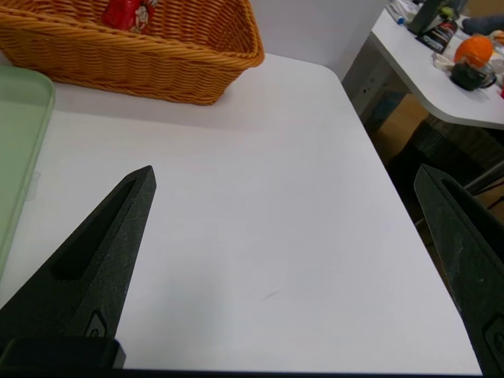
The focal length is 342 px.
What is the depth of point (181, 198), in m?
0.326
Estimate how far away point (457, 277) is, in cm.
9.3
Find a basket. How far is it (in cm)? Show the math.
Pixel: (137, 67)
Endpoints: (1, 52), (264, 52)
Size in pixels = 264 - 1 = 263 px
Physical size ≈ 26.6 cm
Depth = focal length * physical size / size in pixels = 342 * 26.6 / 263 = 34.6 cm
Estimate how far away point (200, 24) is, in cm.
47.5
